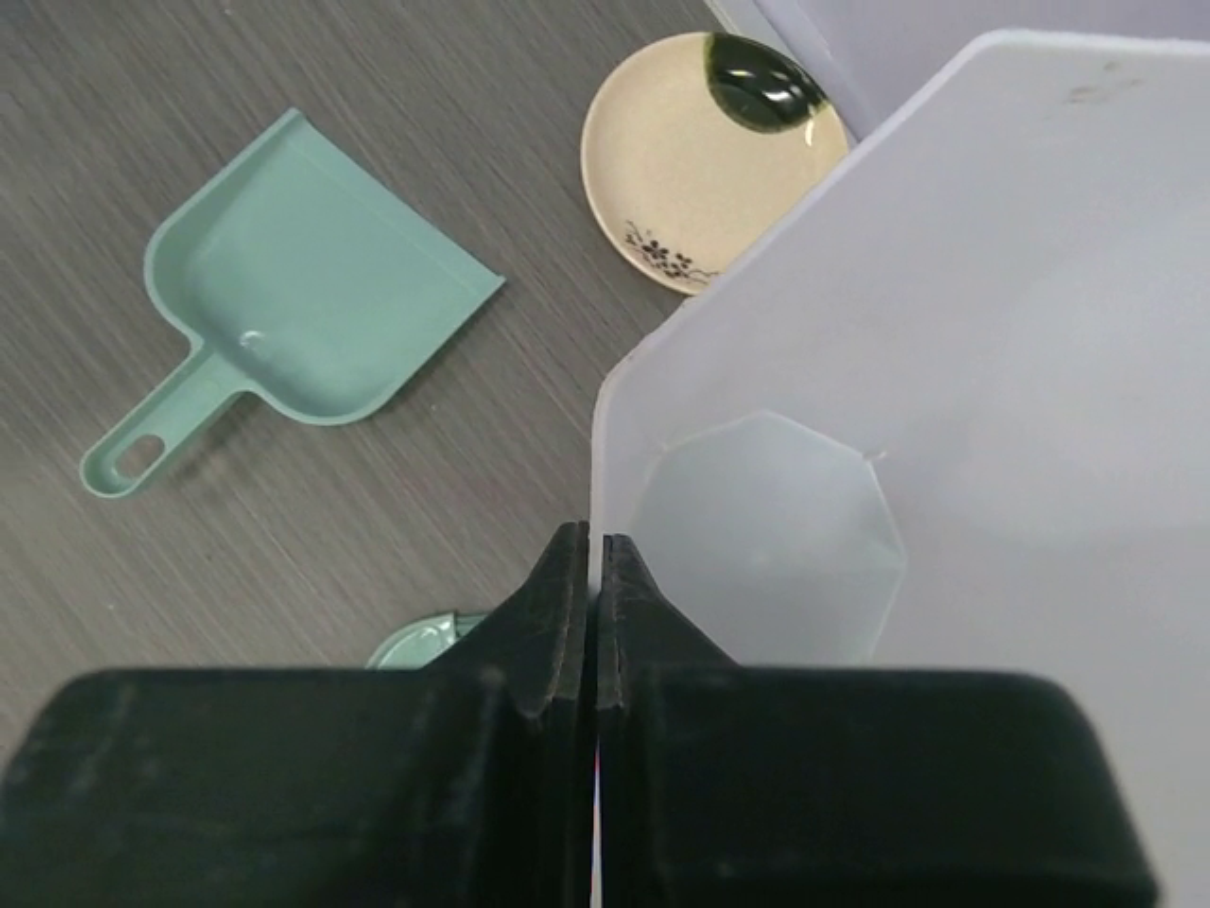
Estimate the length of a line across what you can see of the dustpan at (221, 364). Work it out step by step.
True span: about 20.4 cm
Edges: (95, 491), (392, 194)
Apparent span = sqrt((392 - 95)^2 + (491 - 194)^2) = 420 px
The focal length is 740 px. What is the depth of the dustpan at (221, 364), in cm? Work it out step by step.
Distance = focal length * true span / apparent span = 740 * 20.4 / 420 = 35.9 cm
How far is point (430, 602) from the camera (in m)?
0.380
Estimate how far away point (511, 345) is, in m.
0.396
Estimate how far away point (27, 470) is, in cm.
36.2
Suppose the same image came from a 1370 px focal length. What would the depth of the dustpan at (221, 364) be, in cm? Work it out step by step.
Distance = focal length * true span / apparent span = 1370 * 20.4 / 420 = 66.5 cm
